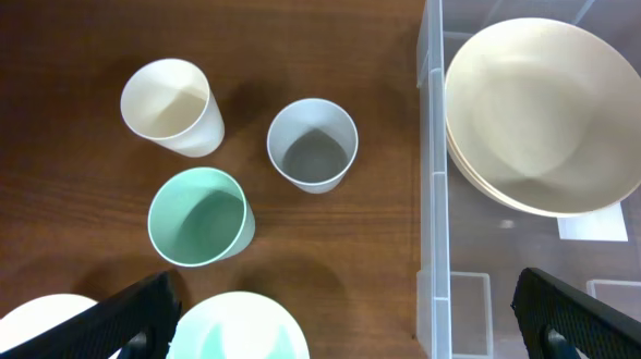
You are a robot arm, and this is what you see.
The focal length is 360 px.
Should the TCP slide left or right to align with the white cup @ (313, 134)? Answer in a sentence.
To center on the white cup @ (313, 134), the arm must translate left.
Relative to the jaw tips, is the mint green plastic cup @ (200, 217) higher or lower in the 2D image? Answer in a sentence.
In the 2D image, the mint green plastic cup @ (200, 217) appears higher than the jaw tips.
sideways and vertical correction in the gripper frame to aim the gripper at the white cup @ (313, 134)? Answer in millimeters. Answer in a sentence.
The gripper should go 38 millimeters to the left and 61 millimeters down.
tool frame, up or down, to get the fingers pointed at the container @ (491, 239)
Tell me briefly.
Move the gripper down.
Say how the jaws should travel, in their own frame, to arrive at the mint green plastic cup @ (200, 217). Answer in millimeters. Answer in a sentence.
You'd move 147 millimeters to the left, 127 millimeters down and 217 millimeters forward.
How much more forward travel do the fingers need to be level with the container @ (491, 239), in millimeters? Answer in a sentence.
Along the tool axis, the container @ (491, 239) sits beyond the tool tip by 220 millimeters.
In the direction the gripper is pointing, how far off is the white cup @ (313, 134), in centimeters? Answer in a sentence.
For the fingertips to be even with the white cup @ (313, 134), the arm must advance 27.0 centimeters.
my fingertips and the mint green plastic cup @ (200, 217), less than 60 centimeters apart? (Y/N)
Y.
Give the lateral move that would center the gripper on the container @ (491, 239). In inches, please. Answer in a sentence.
With respect to the gripper tips, the lateral displacement of the container @ (491, 239) is 5.7 inches to the right.
